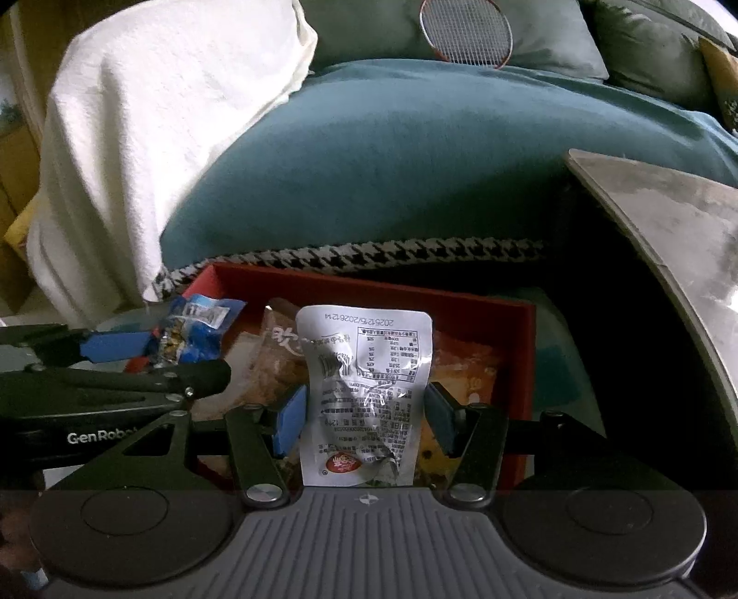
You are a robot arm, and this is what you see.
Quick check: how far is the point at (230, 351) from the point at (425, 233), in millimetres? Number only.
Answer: 186
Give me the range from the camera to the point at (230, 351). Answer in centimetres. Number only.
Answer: 27.1
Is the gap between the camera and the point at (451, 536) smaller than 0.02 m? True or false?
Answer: false
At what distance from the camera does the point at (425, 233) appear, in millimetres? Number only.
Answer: 257
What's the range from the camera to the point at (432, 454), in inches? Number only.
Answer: 7.5
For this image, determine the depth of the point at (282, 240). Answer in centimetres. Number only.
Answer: 26.8
